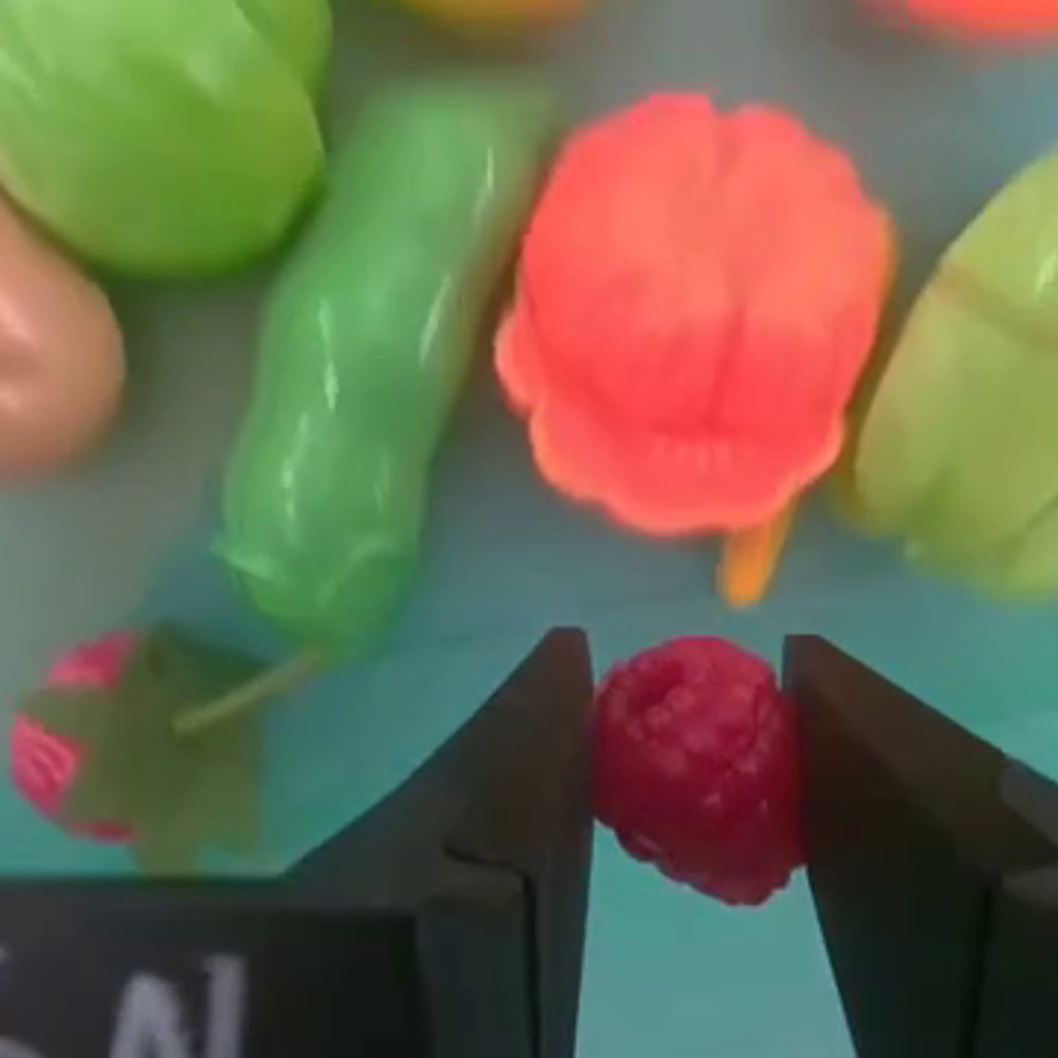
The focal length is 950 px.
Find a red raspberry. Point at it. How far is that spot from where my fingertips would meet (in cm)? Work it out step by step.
Where the fingertips would meet: at (667, 682), depth ≈ 10.9 cm
Red raspberry: at (692, 715), depth ≈ 9.3 cm
Ahead = object depth − fingertip depth = 9.3 − 10.9 = -1.6 cm
Right of the fingertips ≈ 0.1 cm
Down from the fingertips ≈ 0.1 cm
Straight-line distance = √(ahead² + right² + down²) = √((-1.6)² + 0.1² + 0.1²) = 1.6 cm
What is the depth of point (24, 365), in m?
0.118
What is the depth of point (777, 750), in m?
0.091
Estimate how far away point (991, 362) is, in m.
0.135
